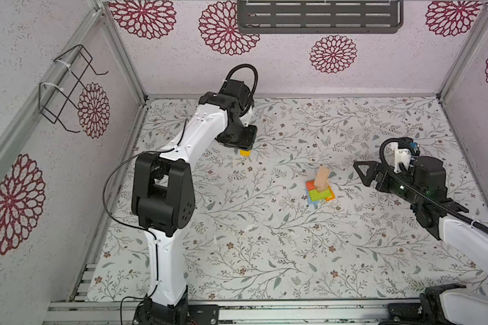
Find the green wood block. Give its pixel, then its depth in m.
(315, 195), 0.947 m
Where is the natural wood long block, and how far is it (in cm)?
(321, 181), 89.0 cm
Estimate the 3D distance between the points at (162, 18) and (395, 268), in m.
1.012
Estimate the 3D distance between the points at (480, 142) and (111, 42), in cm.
128.5
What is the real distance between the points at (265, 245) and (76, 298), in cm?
49.5
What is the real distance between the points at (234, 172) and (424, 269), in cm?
60.4
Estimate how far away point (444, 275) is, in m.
0.823
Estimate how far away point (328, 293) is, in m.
0.800
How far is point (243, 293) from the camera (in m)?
0.801
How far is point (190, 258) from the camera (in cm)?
85.3
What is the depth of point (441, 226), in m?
0.619
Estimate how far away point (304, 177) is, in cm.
101.5
